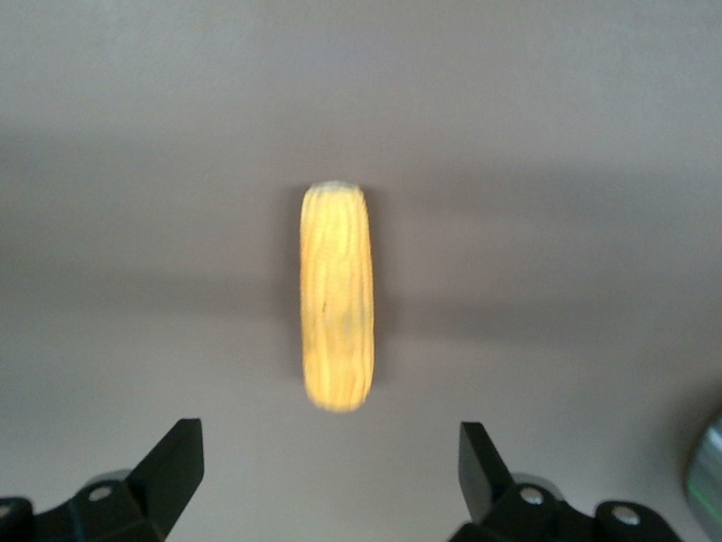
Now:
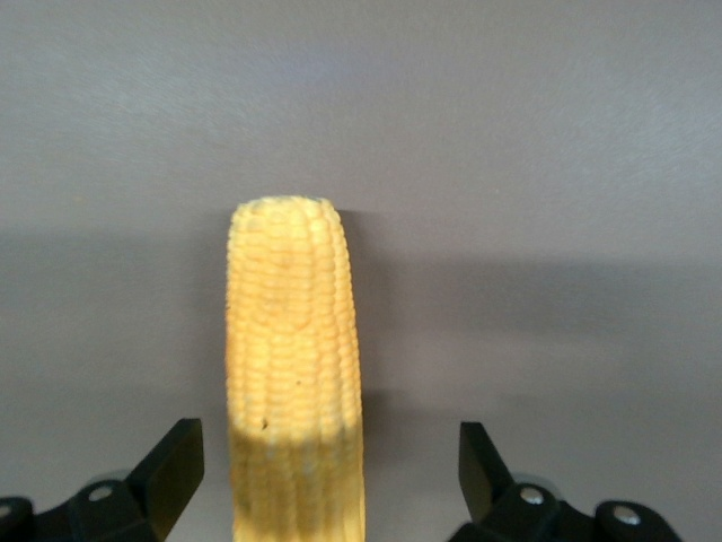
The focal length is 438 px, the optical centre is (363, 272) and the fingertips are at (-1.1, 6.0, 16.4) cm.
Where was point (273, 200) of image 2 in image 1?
[328, 191]
